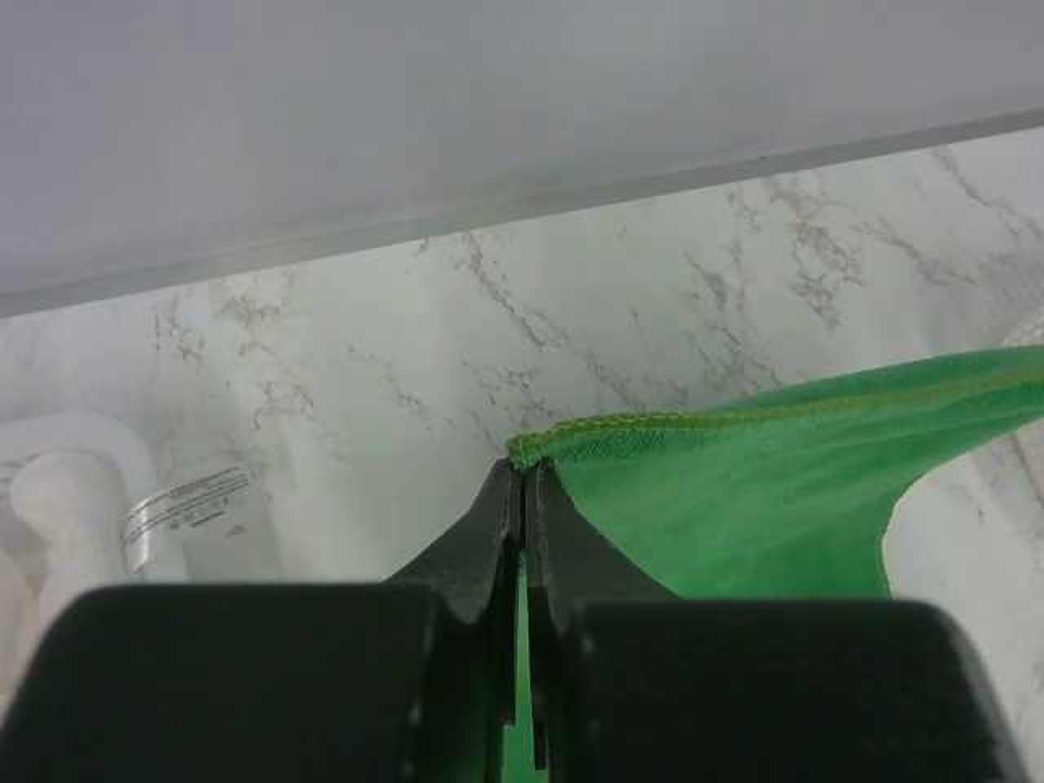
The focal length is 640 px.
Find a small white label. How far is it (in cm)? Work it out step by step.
Pixel: (180, 513)
Endpoints: (122, 541), (247, 490)
Span in the image = sqrt((247 - 122)^2 + (541 - 490)^2) = 135 px
True span: about 6.2 cm
Distance from the camera = focal length * true span / span in the image = 640 * 6.2 / 135 = 29.4 cm
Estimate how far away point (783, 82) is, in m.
0.437
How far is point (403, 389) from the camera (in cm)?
43.0
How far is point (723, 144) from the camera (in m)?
0.489
